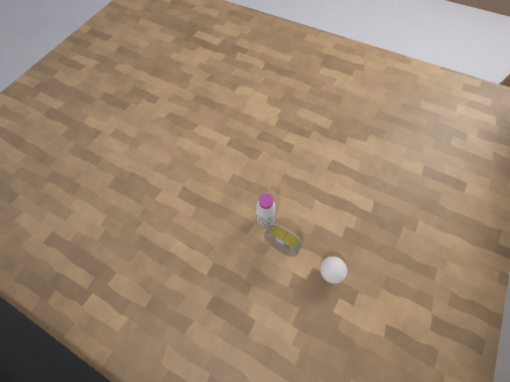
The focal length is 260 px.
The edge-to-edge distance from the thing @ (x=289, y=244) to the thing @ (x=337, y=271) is 5.5 centimeters.
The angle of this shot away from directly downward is 25°.
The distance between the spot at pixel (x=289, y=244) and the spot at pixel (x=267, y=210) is 8.4 centimeters.
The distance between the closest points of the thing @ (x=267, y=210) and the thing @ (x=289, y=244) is 0.9 centimeters.
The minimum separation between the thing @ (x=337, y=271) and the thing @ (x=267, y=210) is 14.4 centimeters.
